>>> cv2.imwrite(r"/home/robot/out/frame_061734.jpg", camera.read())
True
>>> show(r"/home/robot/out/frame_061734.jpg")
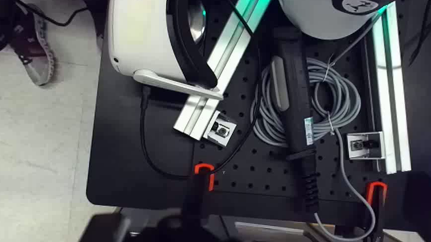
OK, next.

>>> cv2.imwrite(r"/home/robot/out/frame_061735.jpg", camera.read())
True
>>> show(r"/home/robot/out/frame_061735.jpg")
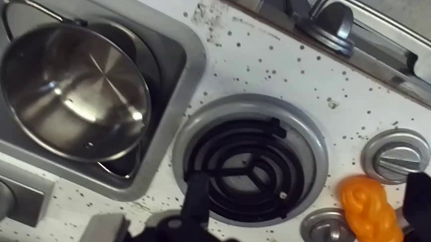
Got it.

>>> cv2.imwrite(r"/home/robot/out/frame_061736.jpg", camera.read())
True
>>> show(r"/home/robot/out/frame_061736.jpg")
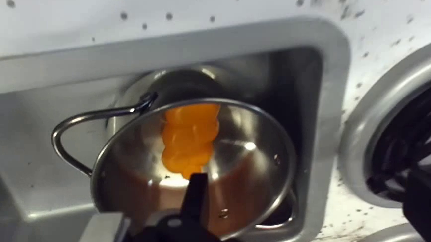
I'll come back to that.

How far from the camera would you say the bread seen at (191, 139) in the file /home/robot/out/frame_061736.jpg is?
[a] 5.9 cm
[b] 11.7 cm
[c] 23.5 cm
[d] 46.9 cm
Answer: c
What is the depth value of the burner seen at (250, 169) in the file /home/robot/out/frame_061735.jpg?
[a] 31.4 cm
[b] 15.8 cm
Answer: a
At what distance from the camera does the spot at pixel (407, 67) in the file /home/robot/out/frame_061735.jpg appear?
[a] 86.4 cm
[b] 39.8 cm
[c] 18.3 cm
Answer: b
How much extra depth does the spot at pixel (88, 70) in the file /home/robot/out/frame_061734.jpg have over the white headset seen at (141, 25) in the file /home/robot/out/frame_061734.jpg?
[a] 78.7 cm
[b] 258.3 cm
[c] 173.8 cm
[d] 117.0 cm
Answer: a
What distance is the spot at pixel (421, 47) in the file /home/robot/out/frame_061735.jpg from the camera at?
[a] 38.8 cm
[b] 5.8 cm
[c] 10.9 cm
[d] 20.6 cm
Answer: a
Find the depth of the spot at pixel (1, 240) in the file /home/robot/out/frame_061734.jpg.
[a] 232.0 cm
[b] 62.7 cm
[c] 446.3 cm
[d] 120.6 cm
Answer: d
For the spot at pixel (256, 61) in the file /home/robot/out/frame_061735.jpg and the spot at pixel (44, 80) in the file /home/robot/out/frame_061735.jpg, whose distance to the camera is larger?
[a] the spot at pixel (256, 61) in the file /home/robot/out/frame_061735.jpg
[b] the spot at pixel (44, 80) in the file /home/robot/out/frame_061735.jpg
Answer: b
